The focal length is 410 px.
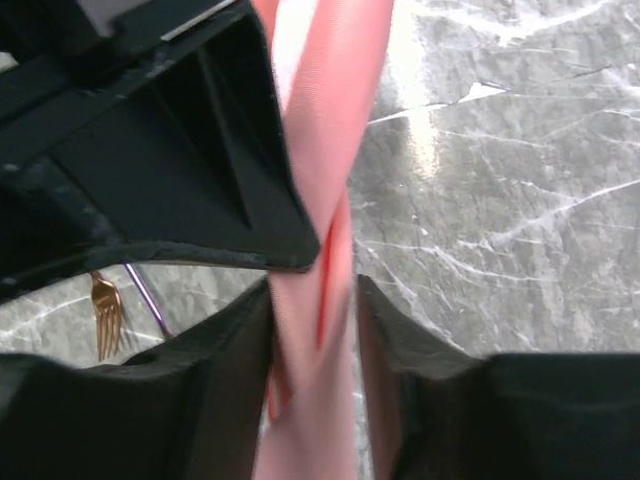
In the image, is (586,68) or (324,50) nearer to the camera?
(324,50)

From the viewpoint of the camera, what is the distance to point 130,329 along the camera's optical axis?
12.54 inches

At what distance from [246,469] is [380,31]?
14.3cm

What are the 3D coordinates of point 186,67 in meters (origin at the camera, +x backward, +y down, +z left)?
(-0.083, -0.035, 0.027)

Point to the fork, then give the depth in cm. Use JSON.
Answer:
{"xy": [106, 304], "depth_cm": 32.0}

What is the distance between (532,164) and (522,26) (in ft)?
0.285

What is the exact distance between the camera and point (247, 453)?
102mm

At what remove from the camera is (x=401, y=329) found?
0.093m

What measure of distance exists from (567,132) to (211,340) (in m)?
0.252

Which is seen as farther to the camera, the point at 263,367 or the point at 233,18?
the point at 263,367

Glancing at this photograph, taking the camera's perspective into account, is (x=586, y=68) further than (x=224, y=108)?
Yes

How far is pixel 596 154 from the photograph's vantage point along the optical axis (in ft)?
0.797

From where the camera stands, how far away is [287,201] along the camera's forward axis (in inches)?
4.93

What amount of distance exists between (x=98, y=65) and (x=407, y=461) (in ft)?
0.257

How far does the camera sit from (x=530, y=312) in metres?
0.254

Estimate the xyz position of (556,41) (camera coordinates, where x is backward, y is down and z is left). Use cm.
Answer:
(-24.6, -12.3, -14.6)

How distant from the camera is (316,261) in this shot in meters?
0.140

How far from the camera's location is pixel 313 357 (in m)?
0.129
